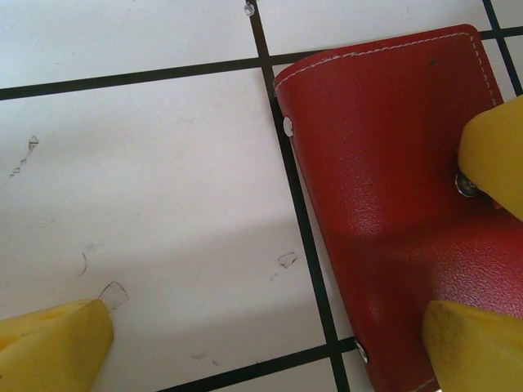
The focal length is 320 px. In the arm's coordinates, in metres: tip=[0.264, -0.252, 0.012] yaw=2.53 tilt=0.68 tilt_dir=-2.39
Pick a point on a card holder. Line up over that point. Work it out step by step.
Card holder: at (384, 205)
Going straight down, the gripper lands at: (261, 312)
Error right in the picture ≈ 0.035 m
Error up in the picture ≈ 0.032 m
Picture right, in the arm's axes = (cos(yaw), sin(yaw)) = (cos(2.53), sin(2.53)) = (-0.819, 0.574)
Picture up, in the arm's axes = (-sin(yaw), cos(yaw)) = (-0.574, -0.819)
Move = error right × picture right + error up × picture up = 0.035 × (-0.819, 0.574) + 0.032 × (-0.574, -0.819) = (-0.047, -0.006) m
New position = tip + move = (0.264, -0.252) + (-0.047, -0.006) = (0.217, -0.258) m
Length of the move = √((-0.047)² + (-0.006)²) = 0.047 m
Lined up to begin with (within 0.02 m)? 0.047 ≥ 0.02, so no
